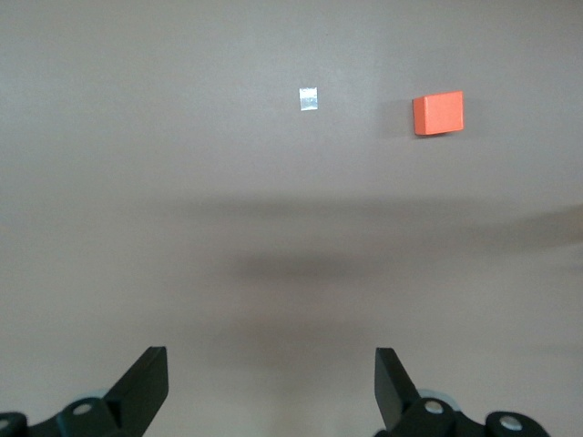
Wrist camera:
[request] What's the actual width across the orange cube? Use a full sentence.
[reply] The width of the orange cube is 6.2 centimetres.
